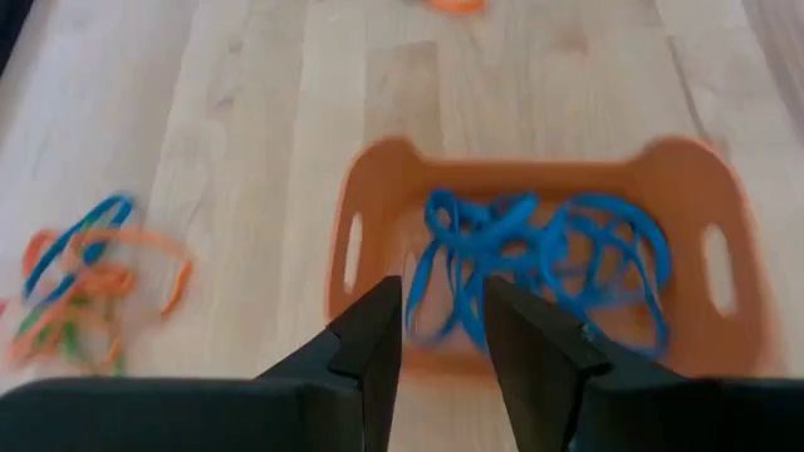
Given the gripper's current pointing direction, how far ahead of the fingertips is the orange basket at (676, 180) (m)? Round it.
0.07
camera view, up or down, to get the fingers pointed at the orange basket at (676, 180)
up
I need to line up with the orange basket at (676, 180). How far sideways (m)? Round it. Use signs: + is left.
-0.10
